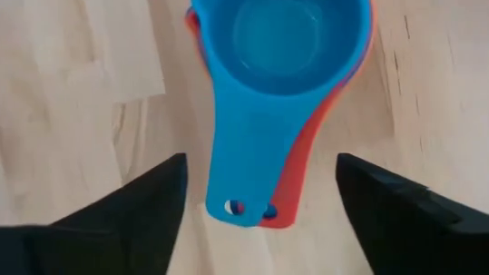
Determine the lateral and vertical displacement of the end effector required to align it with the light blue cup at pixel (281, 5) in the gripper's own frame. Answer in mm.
You'd move 11 mm right and 55 mm up.

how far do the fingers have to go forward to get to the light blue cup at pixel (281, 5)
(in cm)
Still 5.7 cm.

